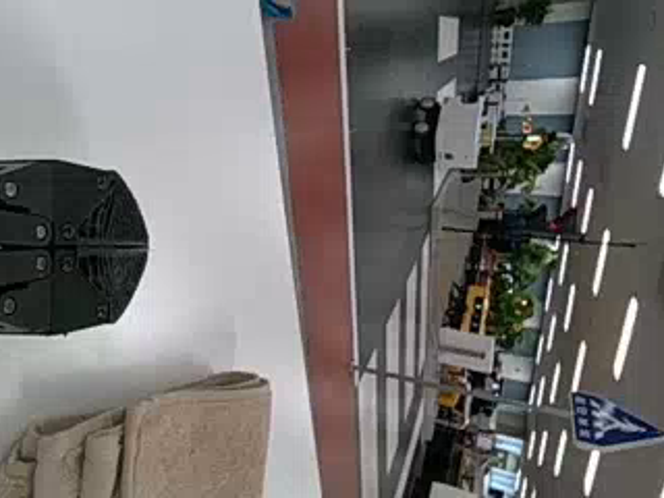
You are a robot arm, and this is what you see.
So how far away from us is the surface at <386, 133> in this picture? Answer in a sentence.
Answer:
Seen from the camera, the surface at <386, 133> lies at a depth of 4.02m.
camera to the surface at <152, 347> distance pls
Answer in a sentence.
Answer:
Relative to the camera, the surface at <152, 347> sits at a depth of 0.31m.
I'd like the distance from the camera to the surface at <291, 469>. Answer in a sentence.
Answer:
The distance from the camera to the surface at <291, 469> is 0.55m.
Tell me how far into the scene the surface at <324, 160> sits, measured from the camera. Answer in a sentence.
Answer:
The surface at <324, 160> lies at roughly 2.75m from the camera.
Estimate how far from the lens the surface at <644, 144> is. Answer in a sentence.
Answer:
The camera's distance to the surface at <644, 144> comes out to 6.47m.
Compute the depth of the surface at <426, 50> in camera coordinates. Answer in a sentence.
Answer:
The surface at <426, 50> sits 5.28m from the camera.
need distance the surface at <283, 380> to the surface at <644, 144>
Answer in a sentence.
Answer:
As the crow flies, the surface at <283, 380> to the surface at <644, 144> is 7.54m.
